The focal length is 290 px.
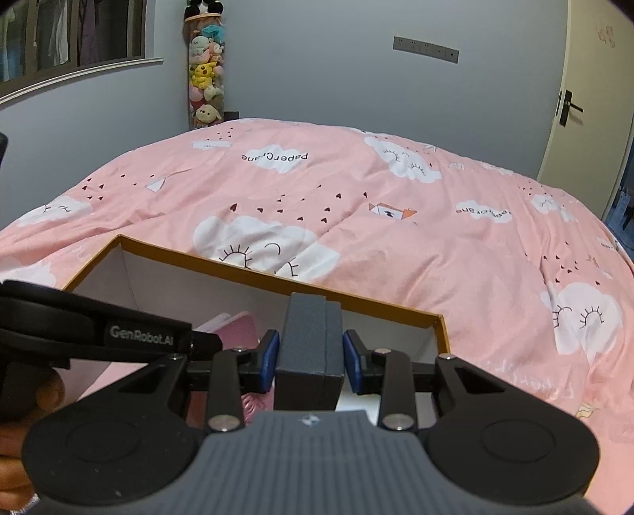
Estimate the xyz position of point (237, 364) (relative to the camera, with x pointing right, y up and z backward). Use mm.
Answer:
(-24, -32, -91)

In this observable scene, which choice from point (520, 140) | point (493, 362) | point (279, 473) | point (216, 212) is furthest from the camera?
point (520, 140)

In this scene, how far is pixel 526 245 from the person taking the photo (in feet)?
1.67

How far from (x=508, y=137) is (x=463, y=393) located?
215.7 cm

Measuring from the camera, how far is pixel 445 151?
41.09 inches

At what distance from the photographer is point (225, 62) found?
1.76 metres

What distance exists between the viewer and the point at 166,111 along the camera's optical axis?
5.527 feet

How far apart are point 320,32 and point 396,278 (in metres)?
1.96

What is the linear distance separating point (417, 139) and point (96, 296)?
201.5 cm

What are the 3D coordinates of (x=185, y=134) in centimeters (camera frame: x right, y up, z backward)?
(-47.2, 49.1, -95.9)

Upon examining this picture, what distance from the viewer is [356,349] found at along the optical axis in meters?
0.11

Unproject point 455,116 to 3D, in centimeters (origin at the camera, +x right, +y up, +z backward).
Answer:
(94.5, 99.1, -161.2)

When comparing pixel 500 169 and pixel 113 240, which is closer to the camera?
pixel 113 240

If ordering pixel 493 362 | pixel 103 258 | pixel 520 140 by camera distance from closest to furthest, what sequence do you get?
pixel 103 258 < pixel 493 362 < pixel 520 140

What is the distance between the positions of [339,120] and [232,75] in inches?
35.15

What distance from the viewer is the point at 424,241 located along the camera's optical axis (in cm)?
39.0

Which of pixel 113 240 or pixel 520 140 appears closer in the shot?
pixel 113 240

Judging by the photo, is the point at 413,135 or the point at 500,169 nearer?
the point at 500,169

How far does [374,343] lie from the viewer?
25.3 centimetres

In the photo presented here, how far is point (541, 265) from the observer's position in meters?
0.44

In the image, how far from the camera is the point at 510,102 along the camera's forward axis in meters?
1.40

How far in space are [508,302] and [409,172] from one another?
0.53 metres

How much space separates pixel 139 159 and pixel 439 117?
177.2 centimetres
